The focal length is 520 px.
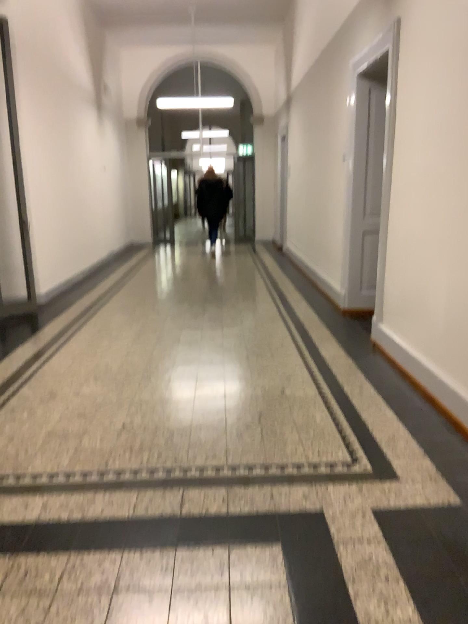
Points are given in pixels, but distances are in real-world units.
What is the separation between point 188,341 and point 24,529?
2.61 meters

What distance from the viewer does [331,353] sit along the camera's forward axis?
415 cm

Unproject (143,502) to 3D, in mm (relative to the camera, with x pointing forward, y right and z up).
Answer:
(2252, -387, -855)

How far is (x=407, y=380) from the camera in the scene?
11.7 ft

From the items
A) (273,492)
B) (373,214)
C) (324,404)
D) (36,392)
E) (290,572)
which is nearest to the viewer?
(290,572)

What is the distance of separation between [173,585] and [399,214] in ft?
9.60

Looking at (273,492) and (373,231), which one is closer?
(273,492)

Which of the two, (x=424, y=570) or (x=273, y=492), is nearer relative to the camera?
(x=424, y=570)

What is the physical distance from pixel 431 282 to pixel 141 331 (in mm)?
2770

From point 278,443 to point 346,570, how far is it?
3.14 ft

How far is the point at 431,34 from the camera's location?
3188 mm

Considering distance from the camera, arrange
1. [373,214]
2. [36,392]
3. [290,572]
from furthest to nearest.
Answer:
[373,214] > [36,392] > [290,572]

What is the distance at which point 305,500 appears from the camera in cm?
224

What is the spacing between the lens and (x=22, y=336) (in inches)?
196

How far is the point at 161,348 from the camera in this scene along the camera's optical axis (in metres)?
4.44

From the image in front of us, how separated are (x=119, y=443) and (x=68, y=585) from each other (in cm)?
102

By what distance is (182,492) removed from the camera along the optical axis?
231cm

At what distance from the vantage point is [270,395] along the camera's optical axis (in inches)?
133

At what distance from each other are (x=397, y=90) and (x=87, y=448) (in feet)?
10.5

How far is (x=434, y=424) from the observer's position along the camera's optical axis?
9.50ft

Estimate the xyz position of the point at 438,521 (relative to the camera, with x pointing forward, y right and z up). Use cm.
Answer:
(208, 83, -87)

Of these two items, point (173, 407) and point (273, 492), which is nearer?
point (273, 492)

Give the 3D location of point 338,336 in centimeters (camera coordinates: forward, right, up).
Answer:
(459, 94, -28)
